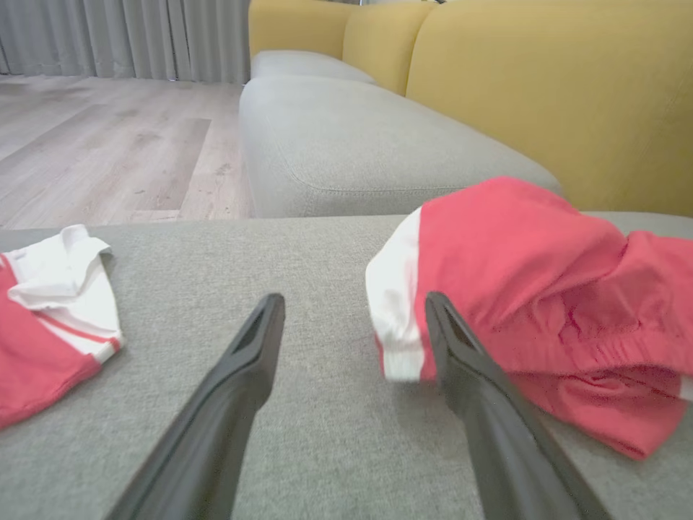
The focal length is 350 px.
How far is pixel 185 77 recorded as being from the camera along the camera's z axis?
10.348ft

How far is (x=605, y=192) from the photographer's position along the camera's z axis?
668mm

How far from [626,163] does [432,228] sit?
0.67 m

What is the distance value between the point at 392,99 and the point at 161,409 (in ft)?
3.59

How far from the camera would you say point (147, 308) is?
0.22 meters

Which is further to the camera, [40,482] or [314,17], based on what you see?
[314,17]

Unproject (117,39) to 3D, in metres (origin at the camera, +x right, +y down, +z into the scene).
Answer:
(-1.868, -1.802, 2.893)

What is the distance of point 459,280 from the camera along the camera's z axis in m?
0.16

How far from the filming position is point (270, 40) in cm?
246.6

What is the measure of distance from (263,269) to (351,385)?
12.2 centimetres

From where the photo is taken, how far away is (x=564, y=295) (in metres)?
0.17

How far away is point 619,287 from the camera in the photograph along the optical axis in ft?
0.54

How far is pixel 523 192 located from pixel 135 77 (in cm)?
376.9

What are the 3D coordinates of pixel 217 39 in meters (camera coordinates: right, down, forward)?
(-1.099, -1.886, 3.063)

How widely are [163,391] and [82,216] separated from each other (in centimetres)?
115.7

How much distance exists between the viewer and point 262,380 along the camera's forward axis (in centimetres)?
8.1

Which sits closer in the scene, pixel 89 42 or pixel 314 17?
pixel 314 17

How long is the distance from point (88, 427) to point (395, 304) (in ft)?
0.49

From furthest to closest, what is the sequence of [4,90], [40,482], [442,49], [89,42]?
1. [89,42]
2. [4,90]
3. [442,49]
4. [40,482]

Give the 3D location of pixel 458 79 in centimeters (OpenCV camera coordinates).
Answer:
(36.0, -58.1, 114.2)

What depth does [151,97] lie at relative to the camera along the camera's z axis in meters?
2.47

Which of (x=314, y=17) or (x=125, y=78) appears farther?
(x=125, y=78)

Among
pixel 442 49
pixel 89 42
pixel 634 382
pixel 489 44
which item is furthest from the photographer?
pixel 89 42
